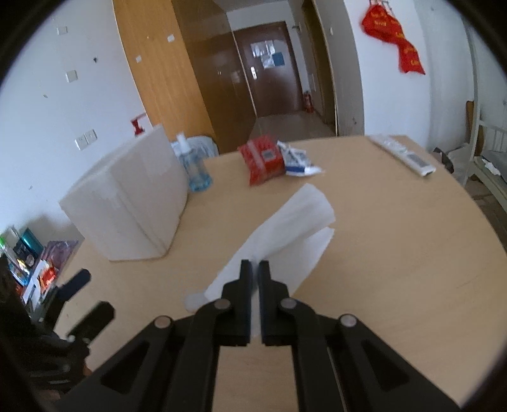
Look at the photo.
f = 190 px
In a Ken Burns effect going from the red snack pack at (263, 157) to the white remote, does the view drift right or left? right
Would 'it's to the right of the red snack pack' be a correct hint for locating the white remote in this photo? yes
